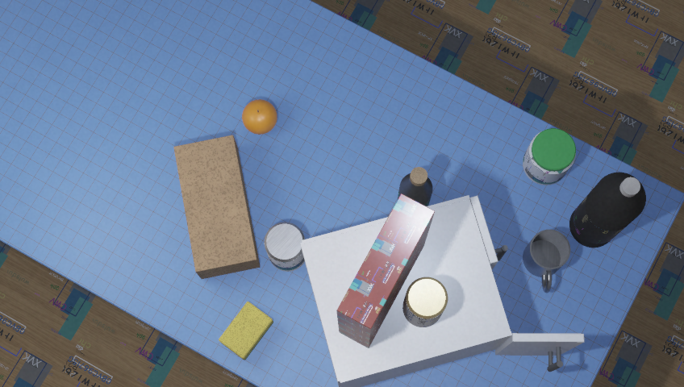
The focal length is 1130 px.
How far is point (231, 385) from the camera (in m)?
2.738
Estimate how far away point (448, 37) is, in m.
2.941
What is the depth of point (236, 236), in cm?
207.2
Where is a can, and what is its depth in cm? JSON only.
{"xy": [424, 301], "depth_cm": 175.9}
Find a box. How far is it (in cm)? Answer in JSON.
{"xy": [216, 207], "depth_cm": 208.6}
